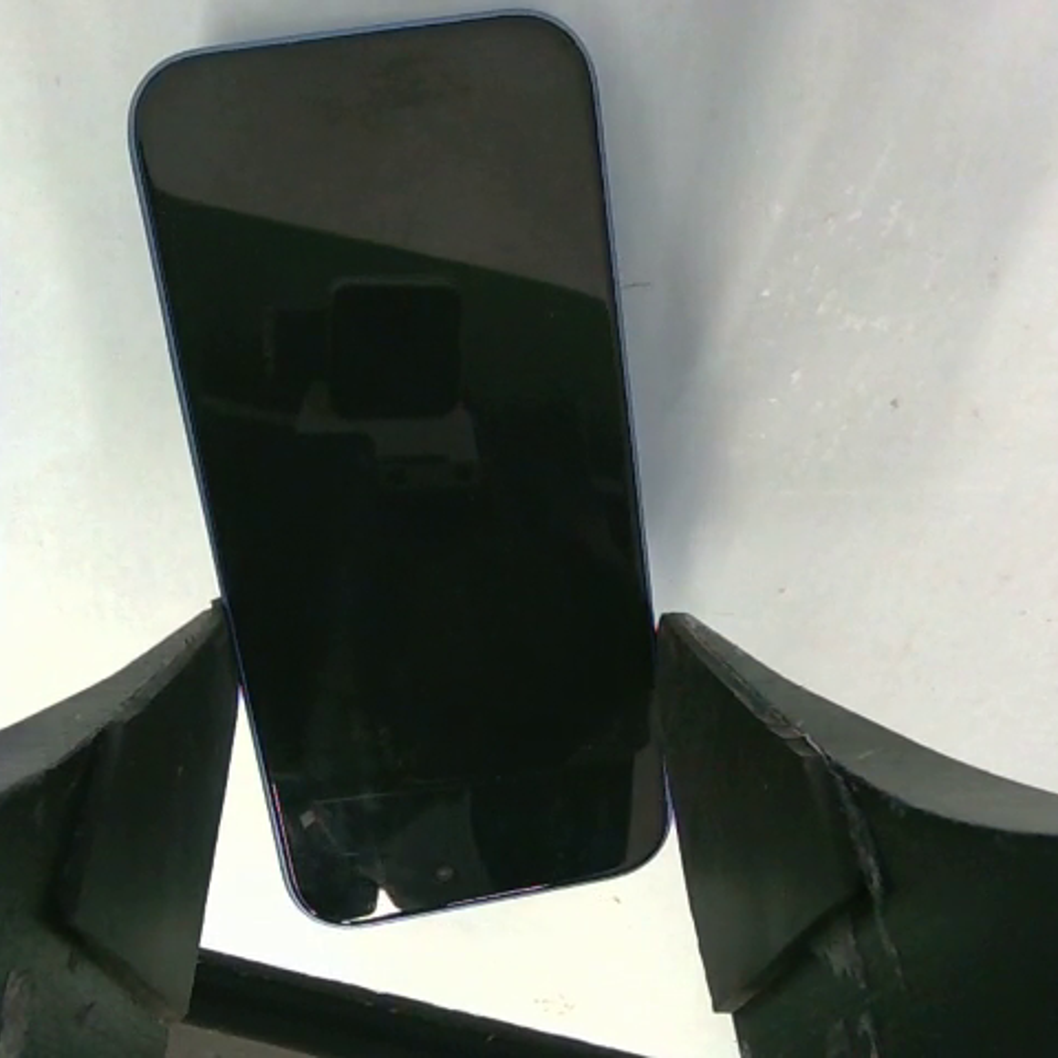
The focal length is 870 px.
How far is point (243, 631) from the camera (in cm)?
14.9
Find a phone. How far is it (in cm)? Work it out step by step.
Location: (375, 214)
Opposite edges: (203, 497), (632, 440)
Size in the image = √((632 - 203)² + (497 - 440)²) = 433 px
Real size ≈ 7.1 cm
Depth = focal length · real size / size in the image = 870 · 7.1 / 433 = 14.3 cm
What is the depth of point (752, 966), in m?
0.100
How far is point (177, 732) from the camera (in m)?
0.113
